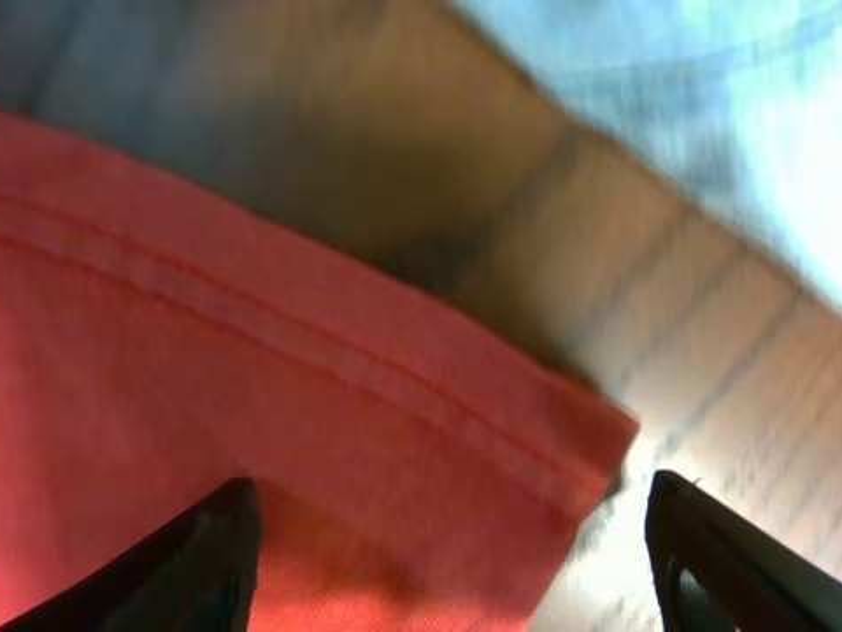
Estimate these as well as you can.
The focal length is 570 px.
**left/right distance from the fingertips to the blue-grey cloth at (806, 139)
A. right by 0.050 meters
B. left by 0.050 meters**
A.

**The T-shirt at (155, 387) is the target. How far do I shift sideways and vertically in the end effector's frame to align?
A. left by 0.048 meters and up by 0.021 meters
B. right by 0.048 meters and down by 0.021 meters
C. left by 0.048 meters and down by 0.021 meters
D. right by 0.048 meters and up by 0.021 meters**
A.

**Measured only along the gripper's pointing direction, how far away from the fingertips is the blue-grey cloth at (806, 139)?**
0.010 meters

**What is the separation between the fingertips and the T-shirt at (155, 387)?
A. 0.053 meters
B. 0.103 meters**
A.

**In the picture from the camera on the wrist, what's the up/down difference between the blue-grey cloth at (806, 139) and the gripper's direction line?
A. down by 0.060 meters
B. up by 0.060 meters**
B.

